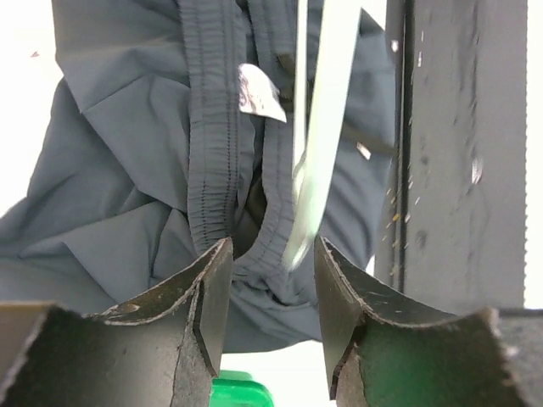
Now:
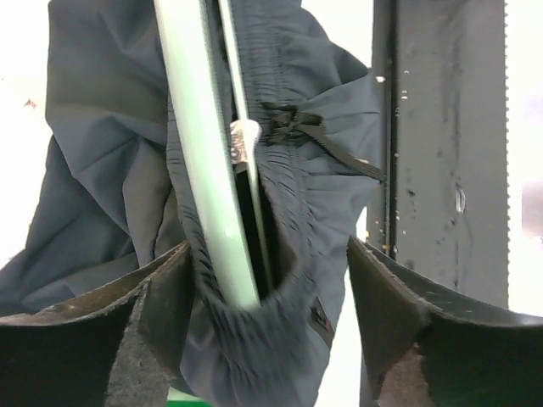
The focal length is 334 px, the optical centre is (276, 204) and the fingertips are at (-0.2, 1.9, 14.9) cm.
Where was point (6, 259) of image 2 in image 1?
[6, 207]
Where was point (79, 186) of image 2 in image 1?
[87, 125]
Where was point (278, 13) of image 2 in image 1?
out of view
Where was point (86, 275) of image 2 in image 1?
[87, 233]
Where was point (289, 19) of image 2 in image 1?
out of view
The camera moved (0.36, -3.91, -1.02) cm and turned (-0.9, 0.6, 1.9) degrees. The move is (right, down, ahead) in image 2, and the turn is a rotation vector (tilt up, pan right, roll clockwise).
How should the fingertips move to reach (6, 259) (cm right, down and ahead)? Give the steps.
Match in image 1: (6, 207)
Lens distortion: small
Corrected for the turn = (6, 207) rotated by (0.9, -0.6, -1.9) degrees = (0, 211)
Shift in y = 211 - 259 = -48 px
Pixels from centre = 211 - 204 = 7 px
Depth = (focal length * move down - pixels from centre * move ahead) / shift = (334 * (-3.91) - 7 * (-1.02)) / (-48) = (-1305.94 - (-7.14)) / (-48) = -1298.8 / (-48) = 27.1 cm
Right of the camera ≈ -22.3 cm
Down from the camera ≈ 4.5 cm
Offset = (right, down, depth) - fingertips = (-22.3, 4.5, 27.1) - (-0.2, 1.9, 14.9) = (-22.1, 2.6, 12.2) cm
Would the fingertips close on that exact spot? no
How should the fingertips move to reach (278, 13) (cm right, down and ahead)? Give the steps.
Match in image 1: out of view, so can't triangulate
Depth ≈ 27.7 cm
Right of the camera ≈ 0.2 cm
Down from the camera ≈ -16.1 cm
Offset = (right, down, depth) - fingertips = (0.2, -16.1, 27.7) - (-0.2, 1.9, 14.9) = (0.4, -18.0, 12.8) cm
Would the fingertips close on that exact spot? no
